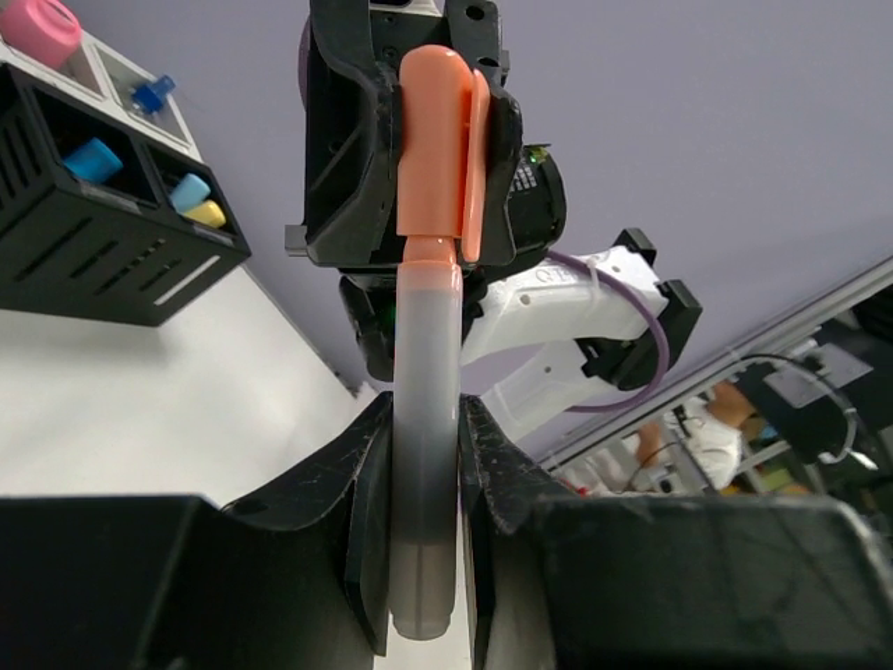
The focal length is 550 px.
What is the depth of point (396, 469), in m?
0.091
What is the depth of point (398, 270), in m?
0.116
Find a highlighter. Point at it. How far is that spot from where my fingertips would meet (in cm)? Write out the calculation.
Where the fingertips would meet: at (428, 402), depth ≈ 14.9 cm
Highlighter: at (441, 170), depth ≈ 11.5 cm
Forward = object depth − fingertip depth = 11.5 − 14.9 = -3.4 cm
Right of the fingertips ≈ 0.4 cm
Down from the fingertips ≈ -5.2 cm
Distance = √(forward² + right² + down²) = √((-3.4)² + 0.4² + (-5.2)²) = 6.2 cm
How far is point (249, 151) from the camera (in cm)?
75.5
